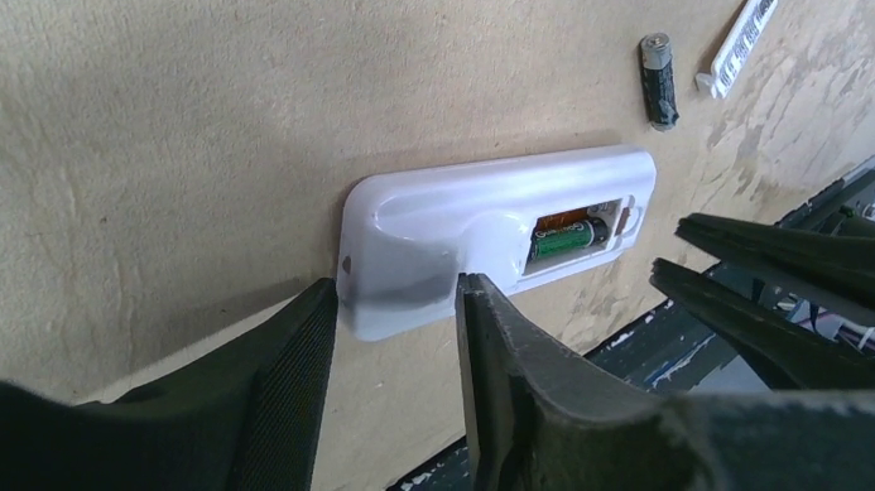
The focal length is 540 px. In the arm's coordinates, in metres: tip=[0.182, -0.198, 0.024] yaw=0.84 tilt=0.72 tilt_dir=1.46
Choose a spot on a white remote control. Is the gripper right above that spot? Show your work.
White remote control: pixel (457, 220)
Where the gripper would land: (403, 281)
Offset right in the image ≈ 0.018 m
Offset up in the image ≈ 0.015 m
Image right, in the arm's axes = (cos(yaw), sin(yaw)) = (cos(0.84), sin(0.84)) = (0.667, 0.745)
Image up, in the arm's axes = (-sin(yaw), cos(yaw)) = (-0.745, 0.667)
Move = offset right * image right + offset up * image up = 0.018 * (0.667, 0.745) + 0.015 * (-0.745, 0.667) = (0.001, 0.023) m
Target = tip + move = (0.182, -0.198) + (0.001, 0.023) = (0.183, -0.175) m
Distance to move = sqrt(0.001^2 + 0.023^2) = 0.023 m
Lined up (within 0.02 m)? 0.023 >= 0.02, so no
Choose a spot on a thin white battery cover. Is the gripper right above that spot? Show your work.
Thin white battery cover: pixel (738, 34)
Where the gripper would land: (403, 281)
Offset right in the image ≈ 0.176 m
Offset up in the image ≈ 0.049 m
Image right, in the arm's axes = (cos(yaw), sin(yaw)) = (cos(0.84), sin(0.84)) = (0.667, 0.745)
Image up, in the arm's axes = (-sin(yaw), cos(yaw)) = (-0.745, 0.667)
Move = offset right * image right + offset up * image up = 0.176 * (0.667, 0.745) + 0.049 * (-0.745, 0.667) = (0.081, 0.164) m
Target = tip + move = (0.182, -0.198) + (0.081, 0.164) = (0.263, -0.034) m
Distance to move = sqrt(0.081^2 + 0.164^2) = 0.183 m
Lined up (within 0.02 m)? 0.183 >= 0.02, so no
